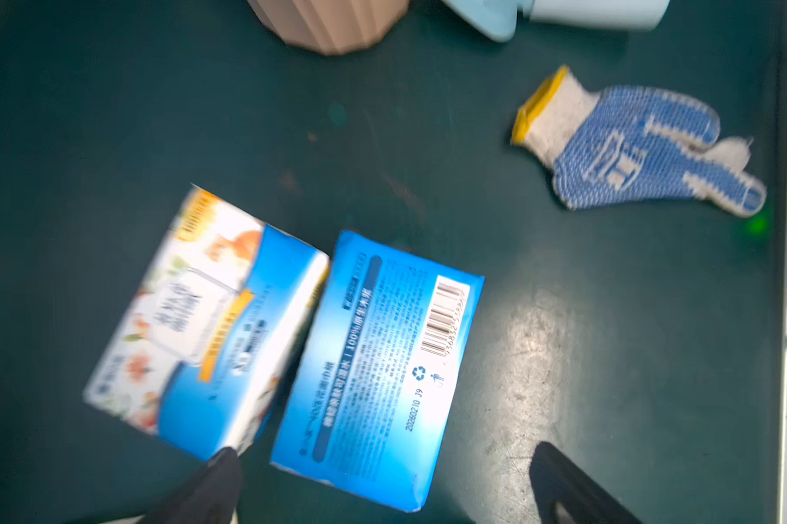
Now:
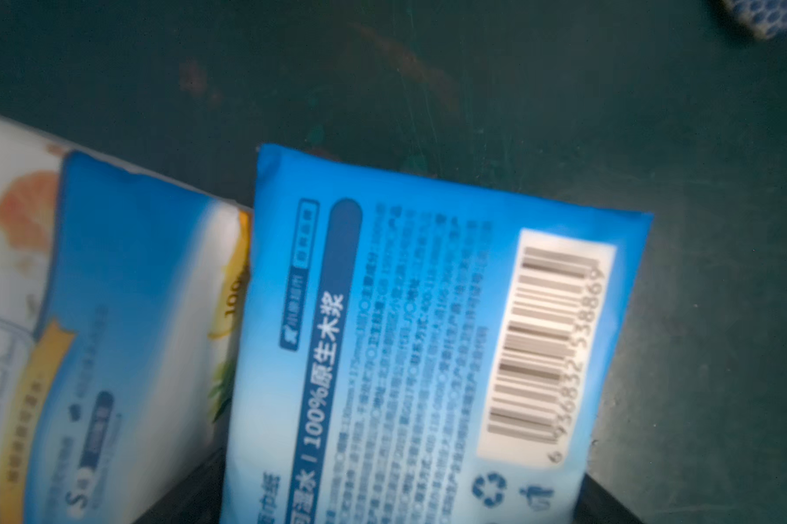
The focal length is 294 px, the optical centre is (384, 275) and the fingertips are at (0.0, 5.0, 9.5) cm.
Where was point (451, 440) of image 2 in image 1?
[406, 351]
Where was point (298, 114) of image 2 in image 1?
[341, 206]
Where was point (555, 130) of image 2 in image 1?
[472, 235]
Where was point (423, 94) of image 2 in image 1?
[408, 208]
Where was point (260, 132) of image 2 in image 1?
[320, 212]
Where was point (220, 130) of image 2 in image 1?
[298, 208]
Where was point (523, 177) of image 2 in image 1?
[455, 256]
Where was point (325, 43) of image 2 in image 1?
[360, 175]
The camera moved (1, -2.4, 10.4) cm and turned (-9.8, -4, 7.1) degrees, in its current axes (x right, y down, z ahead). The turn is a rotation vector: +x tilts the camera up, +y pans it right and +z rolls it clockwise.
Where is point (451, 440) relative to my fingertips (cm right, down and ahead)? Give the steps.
Same point in image 1: (406, 351)
Lens distortion: small
Corrected for the turn = (406, 351) rotated by (9.8, 4, -7.1) degrees = (432, 295)
Shift in y = 295 - 440 = -145 px
Pixels from centre = 295 - 275 = 20 px
Depth = (focal length * move down - pixels from centre * move ahead) / shift = (294 * (-2.4) - 20 * 10.4) / (-145) = (-705.6 - 208) / (-145) = -913.6 / (-145) = 6.3 cm
Right of the camera: about 1.4 cm
Down from the camera: about 3.3 cm
Offset = (right, down, depth) - fingertips = (1.4, 3.3, 6.3) - (0.0, 5.0, 9.5) = (1.4, -1.7, -3.2) cm
Between the fingers? no
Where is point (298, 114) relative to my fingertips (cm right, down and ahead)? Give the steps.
Same point in image 1: (341, 206)
Lens distortion: small
Corrected for the turn = (341, 206) rotated by (9.8, 4, -7.1) degrees = (348, 156)
Shift in x = 348 - 298 = 50 px
Pixels from centre = 348 - 384 = -36 px
Depth = (focal length * move right - pixels from centre * move ahead) / shift = (294 * 1 - (-36) * 10.4) / 50 = (294 - (-374.4)) / 50 = 668.4 / 50 = 13.4 cm
Right of the camera: about -4.0 cm
Down from the camera: about -6.9 cm
Offset = (right, down, depth) - fingertips = (-4.0, -6.9, 13.4) - (0.0, 5.0, 9.5) = (-4.0, -11.9, 3.9) cm
Between the fingers? no
